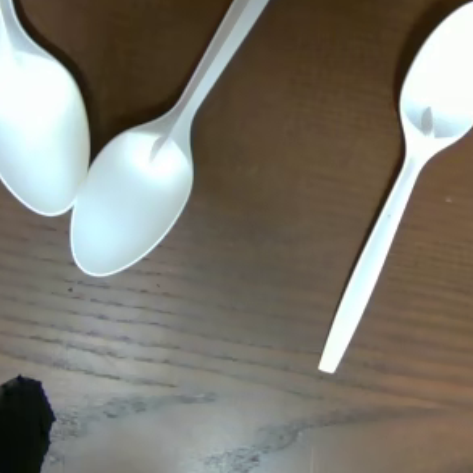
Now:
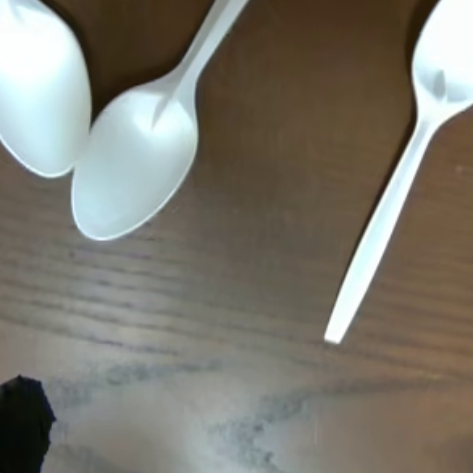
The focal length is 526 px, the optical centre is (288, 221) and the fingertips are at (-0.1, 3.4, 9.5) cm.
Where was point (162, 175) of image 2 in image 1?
[158, 211]
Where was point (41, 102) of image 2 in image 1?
[41, 143]
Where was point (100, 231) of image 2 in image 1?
[98, 267]
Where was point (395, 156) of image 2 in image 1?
[385, 190]
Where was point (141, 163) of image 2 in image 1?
[138, 201]
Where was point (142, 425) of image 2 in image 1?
[139, 457]
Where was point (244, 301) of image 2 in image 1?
[240, 332]
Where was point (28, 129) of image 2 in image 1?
[28, 170]
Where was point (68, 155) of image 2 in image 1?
[68, 194]
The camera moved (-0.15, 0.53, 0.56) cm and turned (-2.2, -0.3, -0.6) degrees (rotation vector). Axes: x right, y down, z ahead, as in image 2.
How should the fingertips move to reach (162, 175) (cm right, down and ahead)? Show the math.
Match in image 1: (158, 211)
Lens distortion: small, but the shift is too small to rely on once the turn is undone
Depth by eye ≈ 19.6 cm
Right of the camera = (x - centre x) · depth / focal length = (162 - 288) · 19.6 / 526 = -4.7 cm
Down from the camera = (y - centre y) · depth / focal length = (175 - 221) · 19.6 / 526 = -1.7 cm
Offset = (right, down, depth) - fingertips = (-4.7, -1.7, 19.6) - (-0.1, 3.4, 9.5) = (-4.6, -5.1, 10.1) cm
Would the fingertips close on that exact spot? no
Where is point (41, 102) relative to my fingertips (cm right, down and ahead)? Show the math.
Match in image 1: (41, 143)
Lens distortion: small
With the camera's turn undone = (41, 143) rotated by (2.2, 0.3, 0.6) degrees = (44, 120)
Shift in y = 120 - 102 = 18 px
Pixels from centre = 120 - 221 = -101 px
Depth = (focal length · move down - pixels from centre · move ahead) / shift = (526 · 0.53 - (-101) · 0.56) / 18 = (278.78 - (-56.56)) / 18 = 335.34 / 18 = 18.6 cm
Right of the camera = (x - centre x) · depth / focal length = (41 - 288) · 18.6 / 526 = -8.7 cm
Down from the camera = (y - centre y) · depth / focal length = (102 - 221) · 18.6 / 526 = -4.2 cm
Offset = (right, down, depth) - fingertips = (-8.7, -4.2, 18.6) - (-0.1, 3.4, 9.5) = (-8.6, -7.6, 9.1) cm
Would the fingertips close on that exact spot? no
